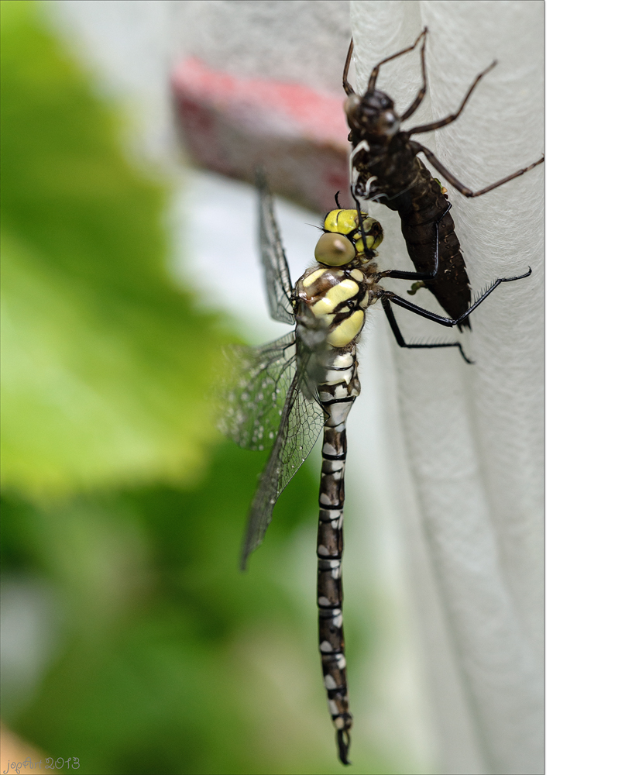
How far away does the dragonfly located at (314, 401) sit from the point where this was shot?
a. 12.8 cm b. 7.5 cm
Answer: a
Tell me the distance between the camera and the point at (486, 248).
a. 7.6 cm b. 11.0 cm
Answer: b
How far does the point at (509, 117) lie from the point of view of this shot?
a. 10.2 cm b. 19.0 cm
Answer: a
